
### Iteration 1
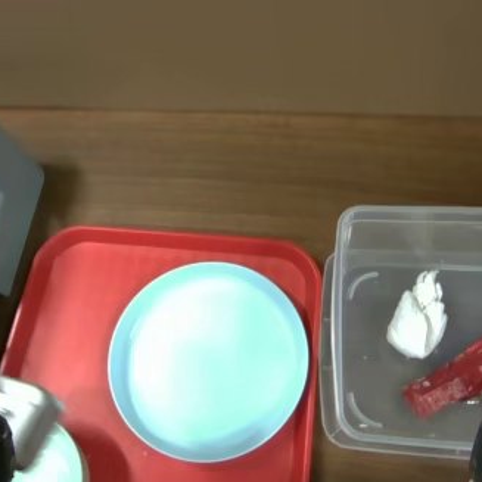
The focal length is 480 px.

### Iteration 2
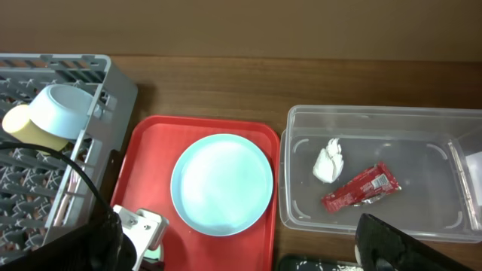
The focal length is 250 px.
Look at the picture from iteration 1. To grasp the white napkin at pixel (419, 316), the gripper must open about 4.3 centimetres.
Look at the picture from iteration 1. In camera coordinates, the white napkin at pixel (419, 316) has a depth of 41.6 centimetres.
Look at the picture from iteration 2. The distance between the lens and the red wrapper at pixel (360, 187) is 41.3 centimetres.
